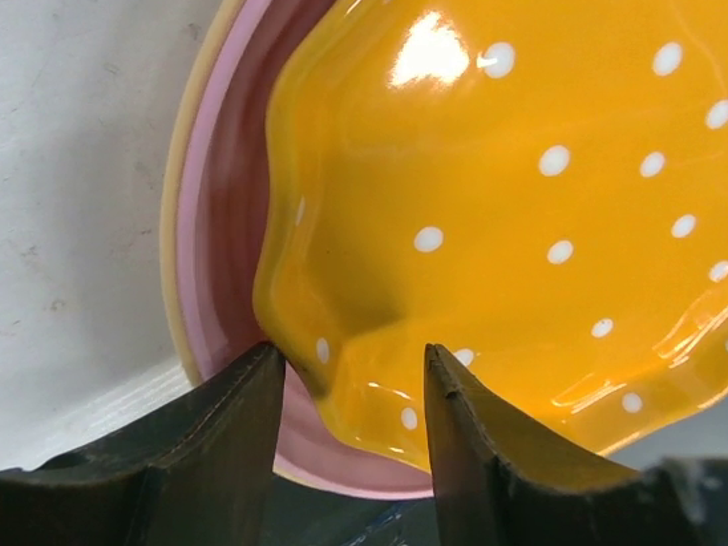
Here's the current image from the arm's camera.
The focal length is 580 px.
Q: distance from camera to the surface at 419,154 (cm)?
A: It's 13.8 centimetres away.
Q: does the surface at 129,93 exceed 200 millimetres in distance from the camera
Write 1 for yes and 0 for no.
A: 0
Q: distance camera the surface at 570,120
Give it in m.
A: Roughly 0.145 metres from the viewpoint.
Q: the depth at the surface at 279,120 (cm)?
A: Close to 11.9 centimetres.
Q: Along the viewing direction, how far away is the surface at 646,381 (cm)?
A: Roughly 19.7 centimetres from the viewpoint.
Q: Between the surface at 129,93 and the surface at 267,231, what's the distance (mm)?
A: roughly 42 millimetres
